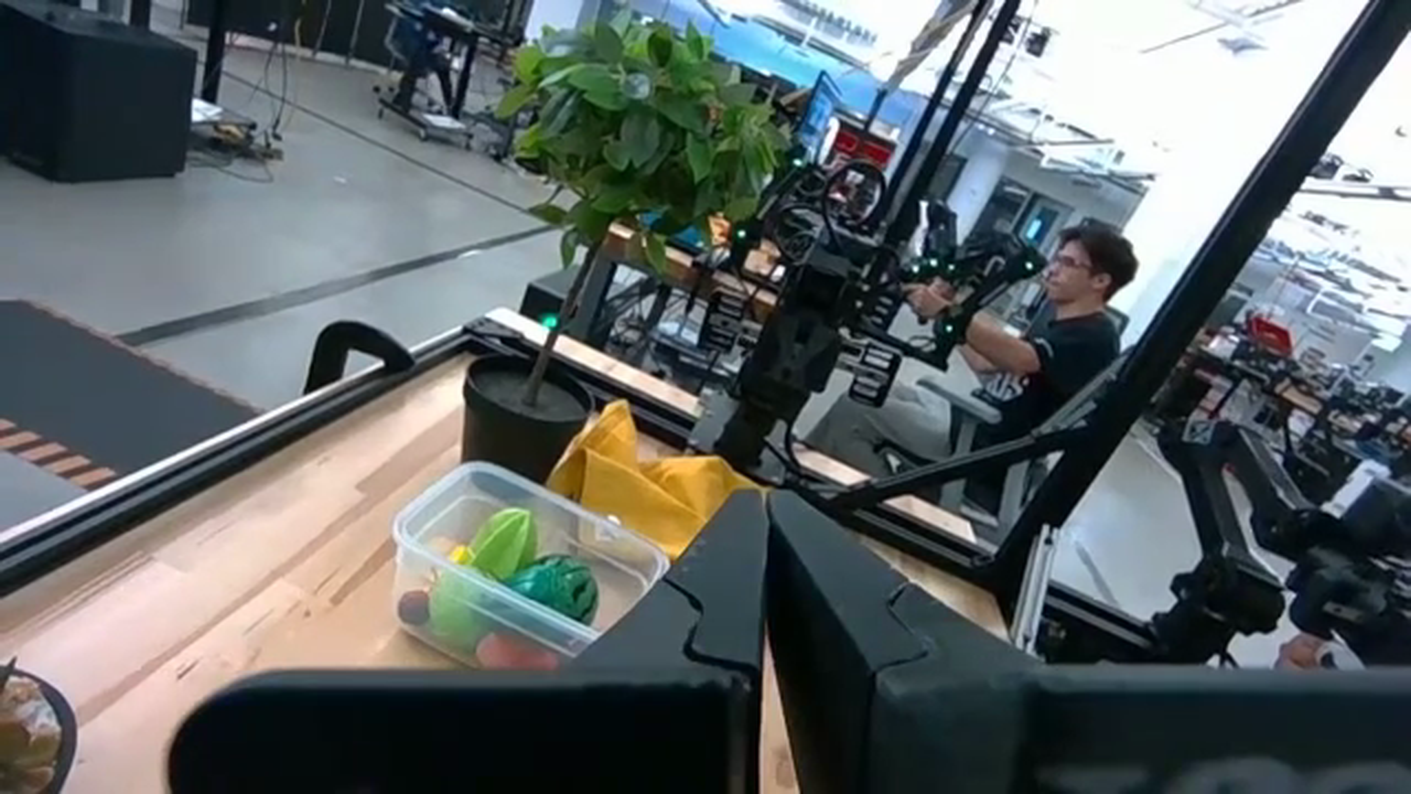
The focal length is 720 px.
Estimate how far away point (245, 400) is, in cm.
198.6
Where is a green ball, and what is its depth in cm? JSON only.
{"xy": [556, 583], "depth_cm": 48.6}
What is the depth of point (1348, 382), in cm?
405.6
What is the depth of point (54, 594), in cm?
40.3
